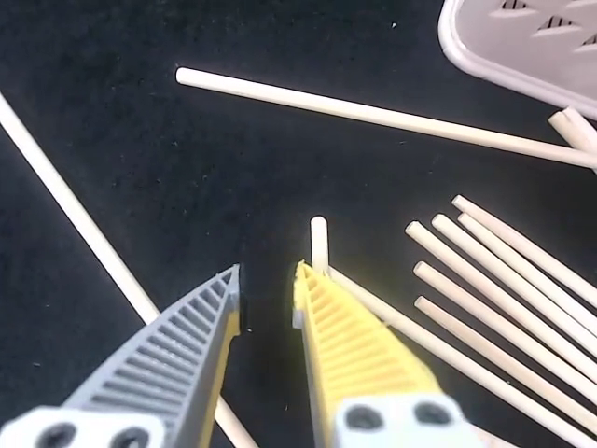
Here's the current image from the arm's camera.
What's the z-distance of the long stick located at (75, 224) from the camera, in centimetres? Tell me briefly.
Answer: Depth: 15.3 centimeters.
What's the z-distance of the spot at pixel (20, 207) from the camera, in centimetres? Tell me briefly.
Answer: Depth: 15.0 centimeters.
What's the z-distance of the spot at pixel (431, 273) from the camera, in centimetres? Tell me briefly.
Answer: Depth: 15.7 centimeters.
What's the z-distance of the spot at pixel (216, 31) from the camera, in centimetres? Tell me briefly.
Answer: Depth: 16.5 centimeters.
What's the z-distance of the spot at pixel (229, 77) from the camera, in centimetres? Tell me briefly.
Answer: Depth: 16.3 centimeters.
